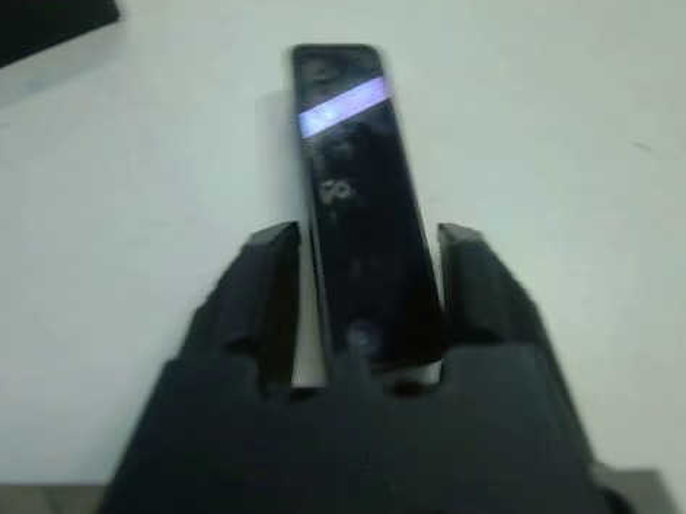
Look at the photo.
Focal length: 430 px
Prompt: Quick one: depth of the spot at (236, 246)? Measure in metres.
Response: Around 0.116 m.

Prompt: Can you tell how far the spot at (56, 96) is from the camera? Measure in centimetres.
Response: Roughly 12.5 cm from the viewpoint.

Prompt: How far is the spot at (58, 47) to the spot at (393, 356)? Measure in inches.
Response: Straight line: 5.2 in.

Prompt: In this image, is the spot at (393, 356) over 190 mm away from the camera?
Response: No

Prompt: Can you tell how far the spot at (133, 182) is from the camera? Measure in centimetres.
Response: Somewhere near 11.9 cm.

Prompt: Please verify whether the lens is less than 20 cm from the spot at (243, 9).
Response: Yes

